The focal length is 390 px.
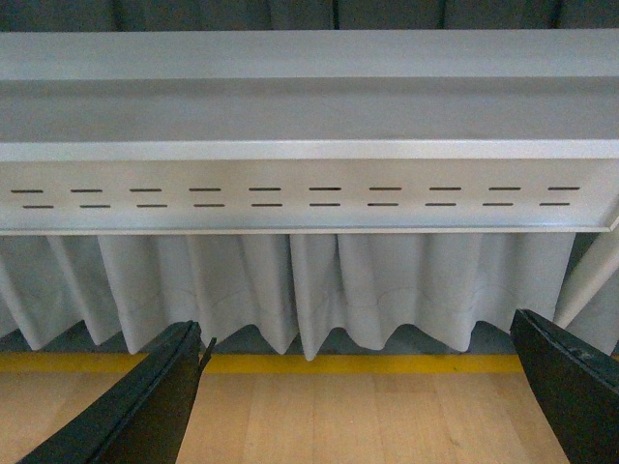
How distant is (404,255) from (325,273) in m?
0.16

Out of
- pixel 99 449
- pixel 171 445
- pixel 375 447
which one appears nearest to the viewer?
pixel 99 449

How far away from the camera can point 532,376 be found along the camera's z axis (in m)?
0.09

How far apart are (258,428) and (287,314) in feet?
0.70

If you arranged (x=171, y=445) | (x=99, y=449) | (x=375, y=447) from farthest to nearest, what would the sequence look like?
1. (x=375, y=447)
2. (x=171, y=445)
3. (x=99, y=449)

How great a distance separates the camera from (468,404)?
2.466ft

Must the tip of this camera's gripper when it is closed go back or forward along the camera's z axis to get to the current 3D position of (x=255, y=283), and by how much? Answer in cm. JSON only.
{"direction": "forward", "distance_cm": 64.3}

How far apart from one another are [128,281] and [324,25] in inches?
22.40

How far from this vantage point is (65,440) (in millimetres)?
63

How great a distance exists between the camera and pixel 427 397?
76.5 cm

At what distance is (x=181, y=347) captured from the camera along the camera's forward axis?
0.286 ft

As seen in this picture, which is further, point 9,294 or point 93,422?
point 9,294

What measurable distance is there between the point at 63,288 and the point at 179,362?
0.86m

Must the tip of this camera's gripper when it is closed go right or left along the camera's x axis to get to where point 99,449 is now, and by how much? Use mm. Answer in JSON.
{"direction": "left", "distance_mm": 42}

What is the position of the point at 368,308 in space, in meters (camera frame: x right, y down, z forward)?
(0.117, 0.143, 0.763)

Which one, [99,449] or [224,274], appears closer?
[99,449]

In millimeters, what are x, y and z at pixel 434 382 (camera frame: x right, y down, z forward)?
(258, 301, 791)

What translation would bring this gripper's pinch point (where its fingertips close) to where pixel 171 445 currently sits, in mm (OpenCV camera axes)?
(-38, 23, -17)

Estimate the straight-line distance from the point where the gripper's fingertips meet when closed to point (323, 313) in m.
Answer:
0.66

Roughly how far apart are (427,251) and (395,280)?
0.09 metres

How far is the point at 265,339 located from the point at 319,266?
0.743 feet

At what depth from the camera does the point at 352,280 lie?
2.413 feet

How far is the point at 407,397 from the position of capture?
0.77 m

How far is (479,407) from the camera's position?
0.74 meters

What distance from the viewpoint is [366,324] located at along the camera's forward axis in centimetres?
76.1

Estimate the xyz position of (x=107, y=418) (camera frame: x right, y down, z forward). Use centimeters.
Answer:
(-3.5, 3.2, 6.7)

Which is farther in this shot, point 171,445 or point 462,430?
point 462,430
